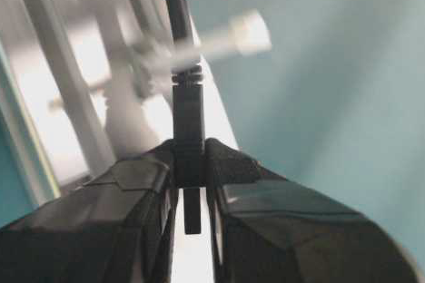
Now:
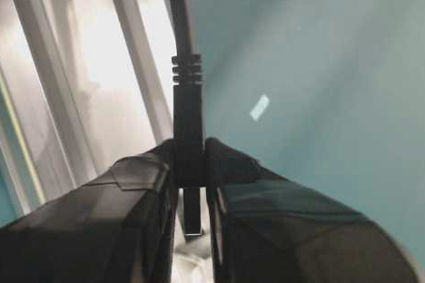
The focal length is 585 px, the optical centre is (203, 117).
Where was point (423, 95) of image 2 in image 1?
out of view
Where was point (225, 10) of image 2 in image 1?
[293, 119]
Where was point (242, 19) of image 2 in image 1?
[311, 125]
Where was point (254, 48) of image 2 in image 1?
[325, 153]
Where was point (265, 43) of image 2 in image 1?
[336, 146]
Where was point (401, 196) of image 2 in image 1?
out of view
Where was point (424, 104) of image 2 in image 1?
out of view
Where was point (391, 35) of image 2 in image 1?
out of view
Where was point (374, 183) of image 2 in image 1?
out of view
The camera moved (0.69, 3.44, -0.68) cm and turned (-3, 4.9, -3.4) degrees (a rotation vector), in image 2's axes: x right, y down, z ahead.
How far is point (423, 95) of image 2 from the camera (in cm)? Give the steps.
In image 1: out of view, so can't triangulate
Estimated depth ≈ 32.2 cm
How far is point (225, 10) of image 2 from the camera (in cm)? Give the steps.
In image 1: (293, 119)
Lens distortion: small
Without the rotation = (293, 119) rotated by (3, -4.9, 3.4) degrees = (243, 92)
Shift in y = 92 − 10 = 82 px
Pixels from centre = 92 − 117 = -25 px
Depth = (focal length × move down − pixels from centre × move ahead) / shift = (585 × 3.44 − (-25) × (-0.68)) / 82 = (2012.4 − 17) / 82 = 1995.4 / 82 = 24.3 cm
